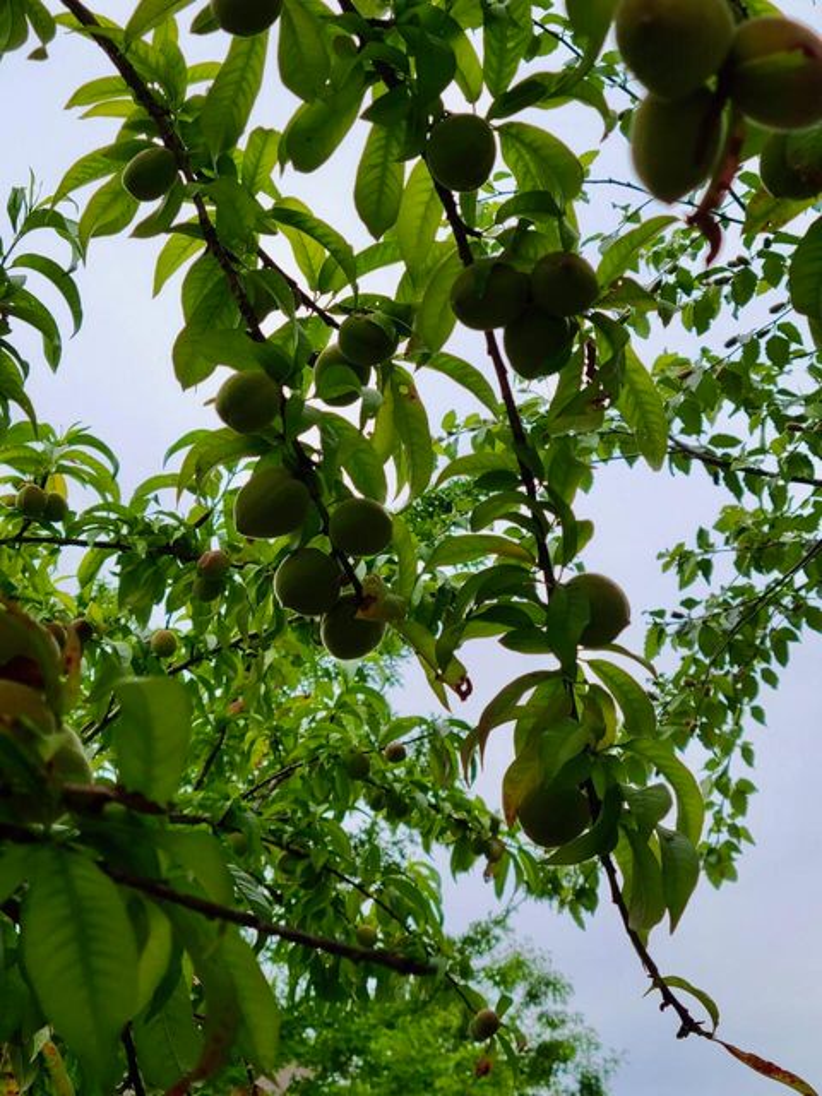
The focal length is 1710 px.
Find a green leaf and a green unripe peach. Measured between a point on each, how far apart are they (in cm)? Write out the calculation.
Green leaf: at (79, 956), depth ≈ 63.3 cm
Green unripe peach: at (677, 142), depth ≈ 67.9 cm
Difference in the image plane ≈ 38.8 cm
Depth difference = 67.9 - 63.3 = 4.6 cm
Straight-line distance = √(difference in the image plane² + depth difference²) = √(38.8² + 4.6²) = 39.1 cm
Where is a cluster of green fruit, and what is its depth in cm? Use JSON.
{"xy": [528, 307], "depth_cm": 92.2}
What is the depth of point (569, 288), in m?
0.886
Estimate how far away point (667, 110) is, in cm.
68.0
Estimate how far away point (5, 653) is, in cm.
65.4
